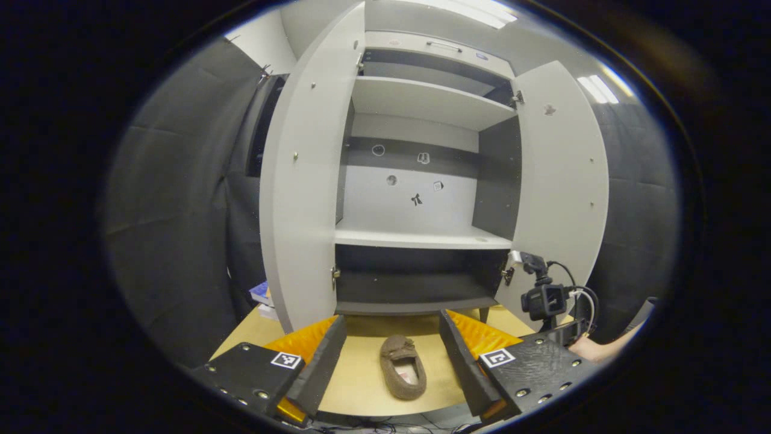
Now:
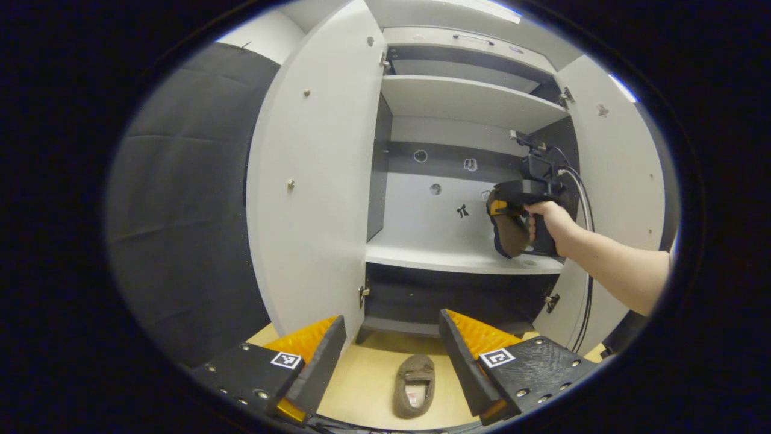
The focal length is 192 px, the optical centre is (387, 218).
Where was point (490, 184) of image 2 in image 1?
[441, 175]
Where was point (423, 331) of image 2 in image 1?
[393, 310]
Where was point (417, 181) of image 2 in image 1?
[375, 172]
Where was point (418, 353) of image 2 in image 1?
[394, 334]
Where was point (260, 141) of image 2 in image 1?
[283, 118]
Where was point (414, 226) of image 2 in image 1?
[372, 214]
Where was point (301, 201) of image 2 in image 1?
[300, 174]
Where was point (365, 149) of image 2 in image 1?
[338, 139]
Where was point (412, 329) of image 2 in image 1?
[383, 308]
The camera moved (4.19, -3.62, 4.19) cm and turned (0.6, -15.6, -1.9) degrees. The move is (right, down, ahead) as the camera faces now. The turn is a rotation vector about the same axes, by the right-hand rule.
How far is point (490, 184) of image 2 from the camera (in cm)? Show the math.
Match in image 1: (441, 175)
Lens distortion: too large to triangulate
Depth by eye: about 54.4 cm
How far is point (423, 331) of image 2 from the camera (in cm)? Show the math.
Match in image 1: (393, 310)
Lens distortion: too large to triangulate
Depth by eye: about 39.1 cm
